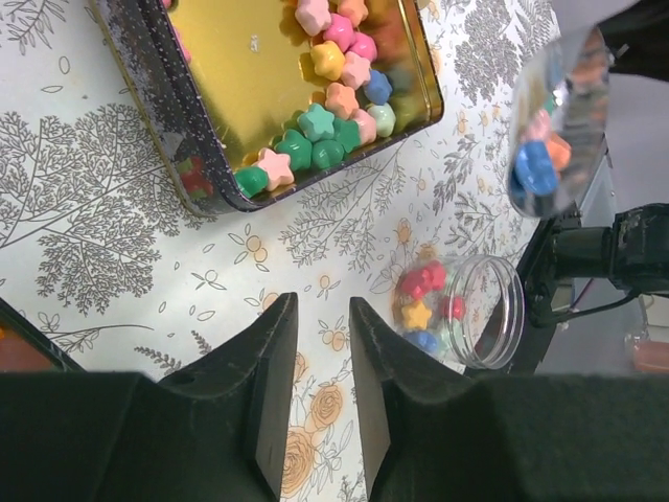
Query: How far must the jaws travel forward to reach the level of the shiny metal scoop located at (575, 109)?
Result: Roughly 0.101 metres.
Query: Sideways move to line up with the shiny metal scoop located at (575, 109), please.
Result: About 0.123 metres to the right.
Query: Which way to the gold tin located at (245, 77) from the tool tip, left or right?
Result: My answer: left.
